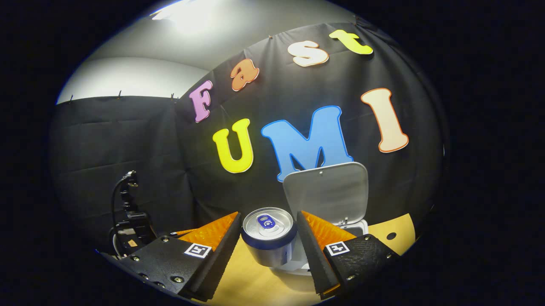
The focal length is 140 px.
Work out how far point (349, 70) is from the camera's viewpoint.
Roughly 0.407 meters from the viewpoint.
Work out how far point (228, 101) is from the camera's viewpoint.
Roughly 0.677 meters from the viewpoint.
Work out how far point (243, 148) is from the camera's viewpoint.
Roughly 0.652 meters from the viewpoint.
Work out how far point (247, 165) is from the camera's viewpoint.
Roughly 0.651 meters from the viewpoint.
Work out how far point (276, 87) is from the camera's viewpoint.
Roughly 0.554 meters from the viewpoint.
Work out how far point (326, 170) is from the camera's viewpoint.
Roughly 0.245 meters from the viewpoint.
